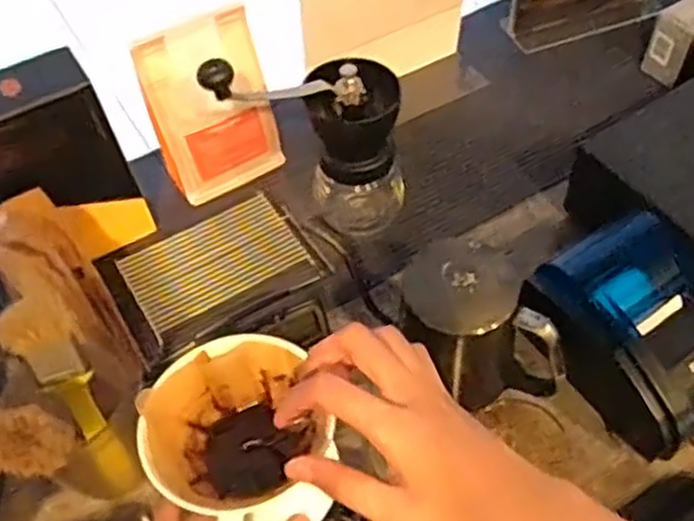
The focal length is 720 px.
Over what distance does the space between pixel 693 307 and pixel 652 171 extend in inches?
14.25

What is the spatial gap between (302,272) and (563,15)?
19.12 inches

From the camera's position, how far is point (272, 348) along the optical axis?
47.0 cm

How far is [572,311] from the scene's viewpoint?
0.58 meters

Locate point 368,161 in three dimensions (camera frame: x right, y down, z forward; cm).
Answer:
(2.3, -9.1, 67.2)

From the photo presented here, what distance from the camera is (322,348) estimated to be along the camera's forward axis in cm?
40.0

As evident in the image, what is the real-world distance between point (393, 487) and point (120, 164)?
0.44m

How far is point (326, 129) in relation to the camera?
2.165 ft

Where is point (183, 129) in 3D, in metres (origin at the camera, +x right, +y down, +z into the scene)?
(-0.155, -0.126, 0.718)

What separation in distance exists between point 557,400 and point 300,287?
26.3cm

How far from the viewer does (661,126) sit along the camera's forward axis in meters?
0.85

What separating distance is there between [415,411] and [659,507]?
310 millimetres

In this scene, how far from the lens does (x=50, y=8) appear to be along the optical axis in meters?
2.41

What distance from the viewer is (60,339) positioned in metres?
0.52

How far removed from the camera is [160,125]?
0.71 meters

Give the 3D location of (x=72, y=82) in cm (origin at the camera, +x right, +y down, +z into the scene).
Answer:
(-22.7, -14.8, 63.2)

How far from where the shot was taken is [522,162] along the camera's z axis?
2.968 ft
